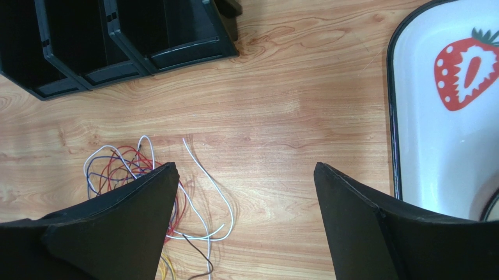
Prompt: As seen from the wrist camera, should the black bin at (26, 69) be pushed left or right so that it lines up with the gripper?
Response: right

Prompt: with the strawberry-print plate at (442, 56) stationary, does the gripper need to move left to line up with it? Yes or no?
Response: no

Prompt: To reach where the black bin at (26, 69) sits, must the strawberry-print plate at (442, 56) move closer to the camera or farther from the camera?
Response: farther

